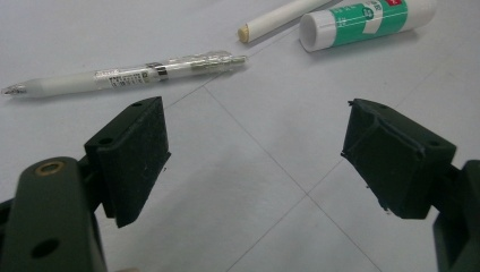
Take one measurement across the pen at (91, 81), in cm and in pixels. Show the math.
Real size ≈ 14.9 cm
Edge pixels: (5, 95), (245, 57)
Size in the image = sqrt((245 - 5)^2 + (95 - 57)^2) = 243 px
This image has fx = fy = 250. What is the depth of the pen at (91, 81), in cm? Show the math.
Depth = focal length * real size / size in the image = 250 * 14.9 / 243 = 15.3 cm
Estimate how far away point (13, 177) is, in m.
0.126
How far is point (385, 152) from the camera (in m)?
0.077
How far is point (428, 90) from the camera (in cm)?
16.7
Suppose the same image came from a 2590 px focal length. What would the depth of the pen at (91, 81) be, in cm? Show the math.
Depth = focal length * real size / size in the image = 2590 * 14.9 / 243 = 158.8 cm
